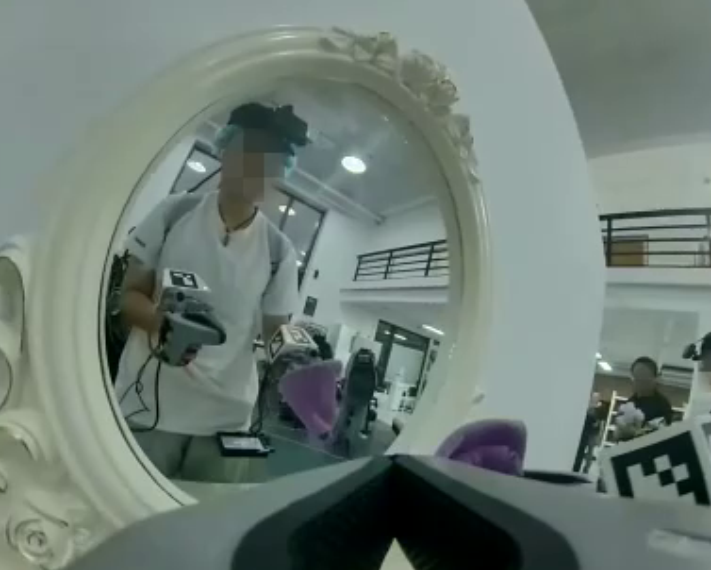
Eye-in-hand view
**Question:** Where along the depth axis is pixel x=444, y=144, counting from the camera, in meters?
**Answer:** It's about 0.409m away.

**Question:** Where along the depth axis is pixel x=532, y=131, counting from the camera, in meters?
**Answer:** It's about 0.659m away.

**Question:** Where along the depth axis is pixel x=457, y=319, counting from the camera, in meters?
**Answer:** It's about 0.457m away.

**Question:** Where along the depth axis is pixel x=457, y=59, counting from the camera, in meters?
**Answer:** It's about 0.453m away.

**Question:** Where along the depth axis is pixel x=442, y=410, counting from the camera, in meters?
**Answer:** It's about 0.411m away.

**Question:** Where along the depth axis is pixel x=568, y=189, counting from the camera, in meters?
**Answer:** It's about 0.861m away.

